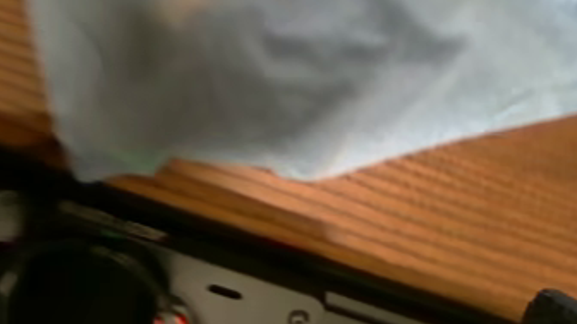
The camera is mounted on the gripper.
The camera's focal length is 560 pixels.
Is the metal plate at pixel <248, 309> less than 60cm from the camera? Yes
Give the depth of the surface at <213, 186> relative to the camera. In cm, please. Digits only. 24.8
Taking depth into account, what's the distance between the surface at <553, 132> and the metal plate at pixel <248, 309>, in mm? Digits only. 150
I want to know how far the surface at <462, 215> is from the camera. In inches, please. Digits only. 9.8
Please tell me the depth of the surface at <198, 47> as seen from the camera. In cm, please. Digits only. 20.4
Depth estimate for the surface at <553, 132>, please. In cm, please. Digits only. 21.8
